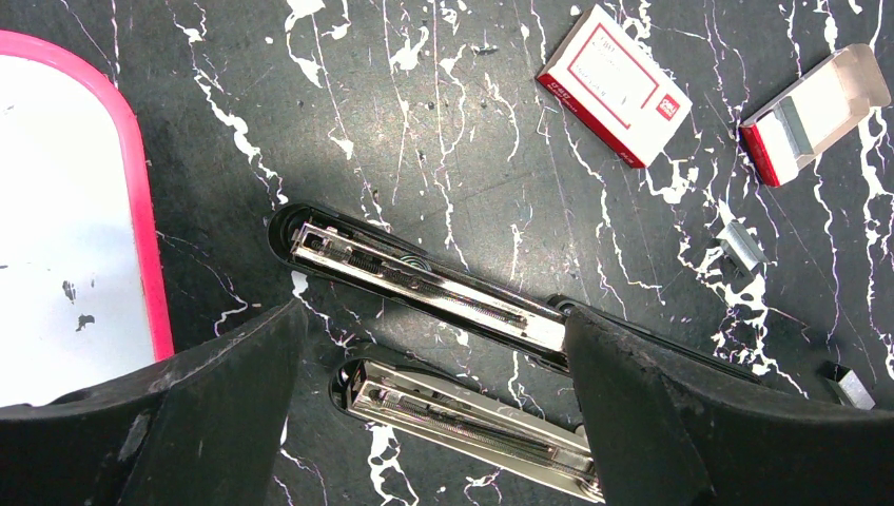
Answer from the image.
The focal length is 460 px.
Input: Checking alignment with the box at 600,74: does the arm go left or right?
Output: right
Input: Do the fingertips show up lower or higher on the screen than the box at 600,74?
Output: lower
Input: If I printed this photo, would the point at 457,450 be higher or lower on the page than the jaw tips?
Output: lower
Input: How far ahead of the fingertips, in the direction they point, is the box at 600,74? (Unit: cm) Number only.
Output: 11.4
